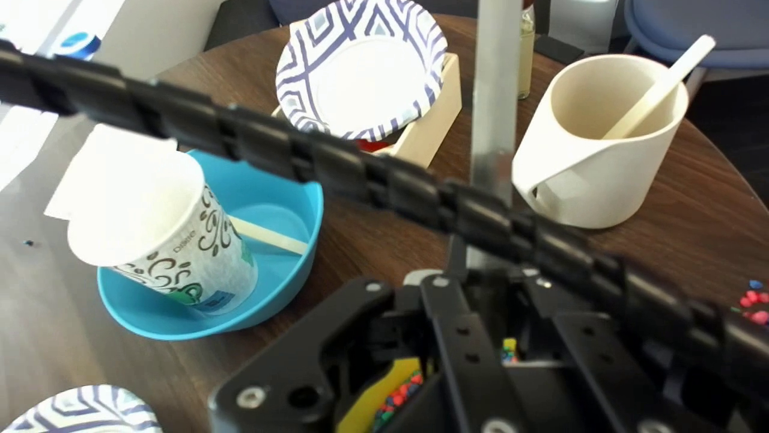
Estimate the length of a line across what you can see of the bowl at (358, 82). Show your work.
Physical size ≈ 14.8 cm
Opposite edges: (276, 70), (441, 70)
Size in pixels = 441 - 276 = 165 px
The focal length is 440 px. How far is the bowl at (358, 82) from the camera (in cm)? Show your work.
Depth = focal length · physical size / size in pixels = 440 · 14.8 / 165 = 39.5 cm
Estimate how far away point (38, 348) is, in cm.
39.5
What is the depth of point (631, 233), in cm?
33.4
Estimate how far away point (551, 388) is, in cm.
9.0
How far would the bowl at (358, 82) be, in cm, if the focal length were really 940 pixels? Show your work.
Depth = focal length · physical size / size in pixels = 940 · 14.8 / 165 = 84.3 cm
